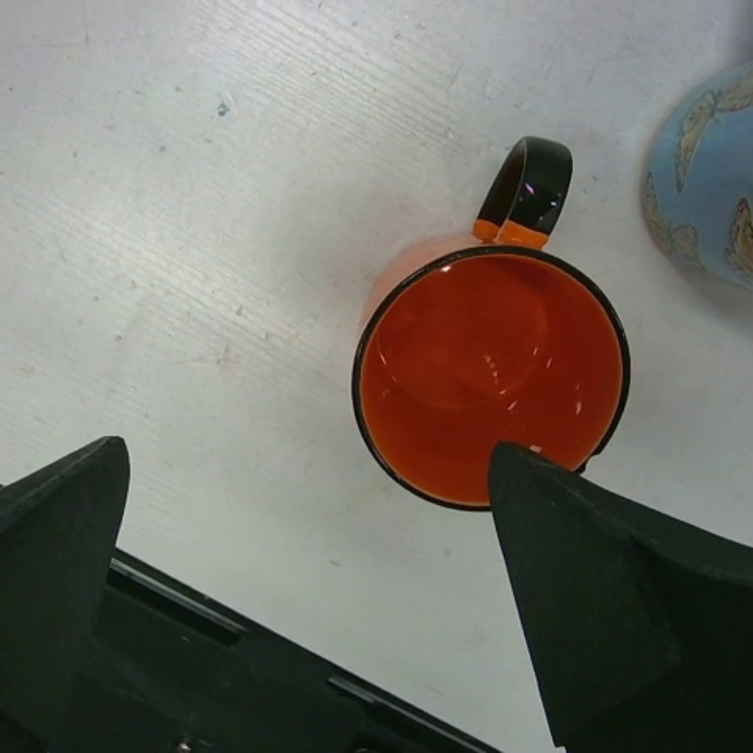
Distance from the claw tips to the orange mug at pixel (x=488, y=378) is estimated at one hundred fifty-one millimetres.
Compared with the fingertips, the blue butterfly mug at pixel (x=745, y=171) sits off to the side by one hundred twenty-seven millimetres to the right.
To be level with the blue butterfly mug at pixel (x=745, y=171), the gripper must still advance seventy-eight millimetres.
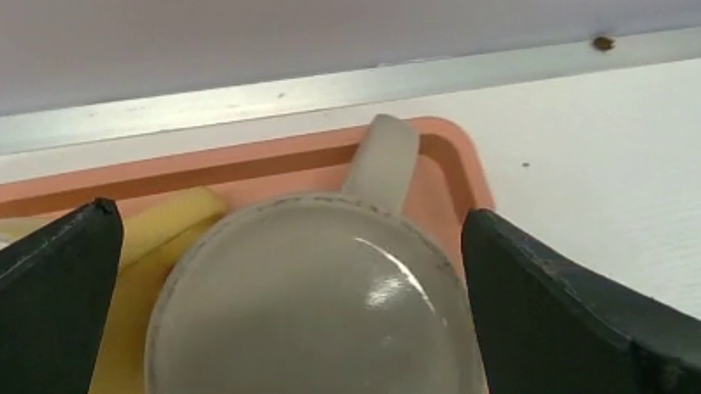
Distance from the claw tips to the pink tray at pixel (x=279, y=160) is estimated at one hundred thirty-seven millimetres.
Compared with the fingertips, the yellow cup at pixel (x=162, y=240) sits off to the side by forty-six millimetres to the left.
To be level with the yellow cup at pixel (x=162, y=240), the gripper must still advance forty millimetres.
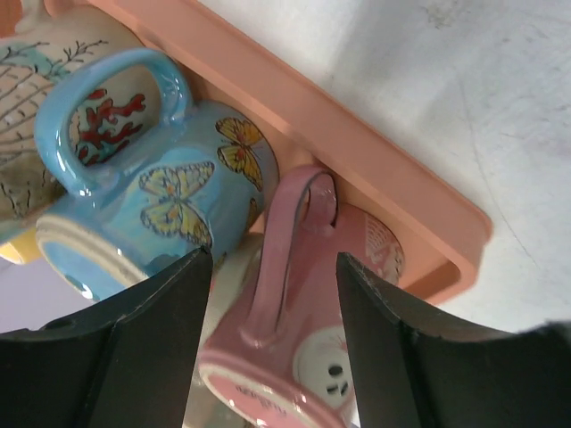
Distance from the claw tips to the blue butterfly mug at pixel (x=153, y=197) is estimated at sixty millimetres.
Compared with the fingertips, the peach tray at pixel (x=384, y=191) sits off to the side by fifty-six millimetres to the right.
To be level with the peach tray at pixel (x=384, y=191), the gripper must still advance forty-five millimetres.
